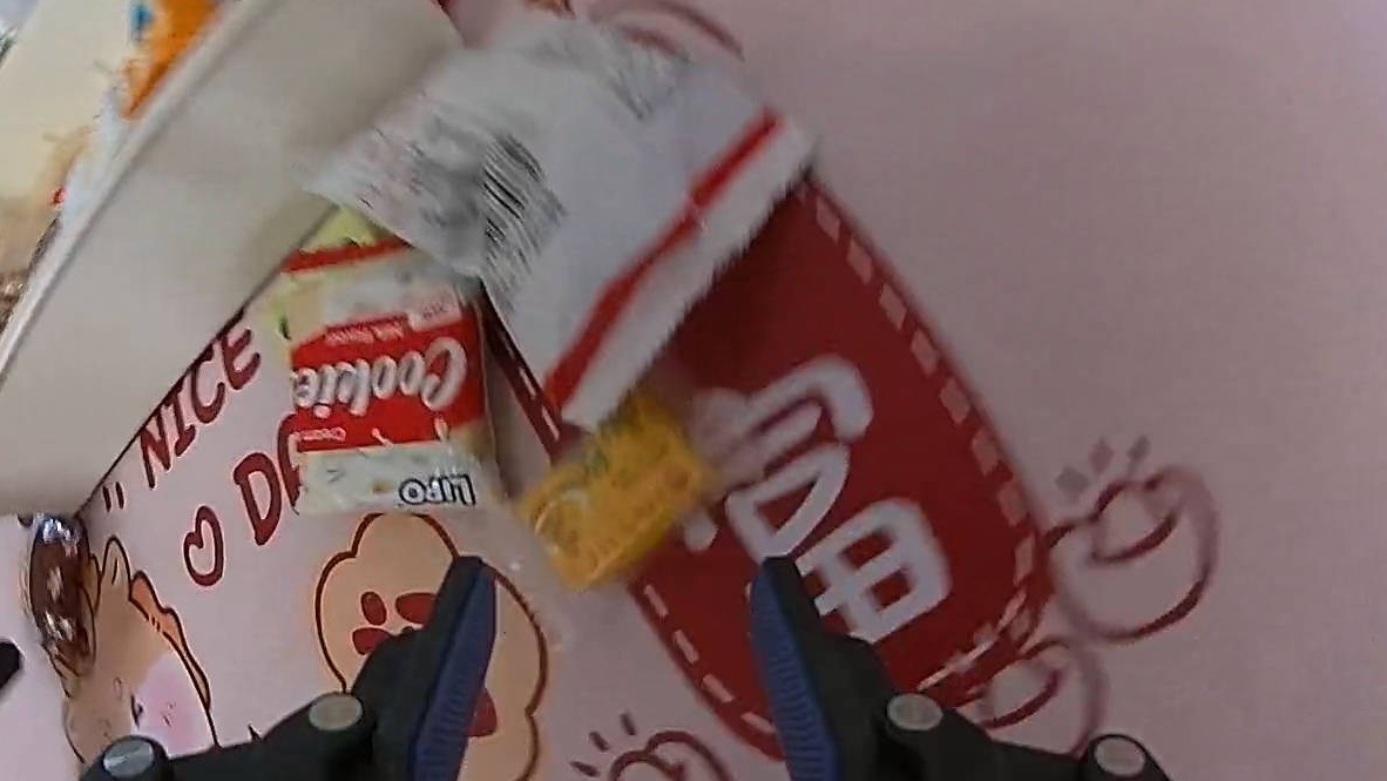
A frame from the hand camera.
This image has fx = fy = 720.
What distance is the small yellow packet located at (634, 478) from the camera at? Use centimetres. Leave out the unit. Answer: 15.5
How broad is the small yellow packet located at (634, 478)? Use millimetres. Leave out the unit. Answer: 28
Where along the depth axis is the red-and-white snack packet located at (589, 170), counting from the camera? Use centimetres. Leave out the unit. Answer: 13.7
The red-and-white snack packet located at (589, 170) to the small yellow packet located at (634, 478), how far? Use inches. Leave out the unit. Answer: 2.6
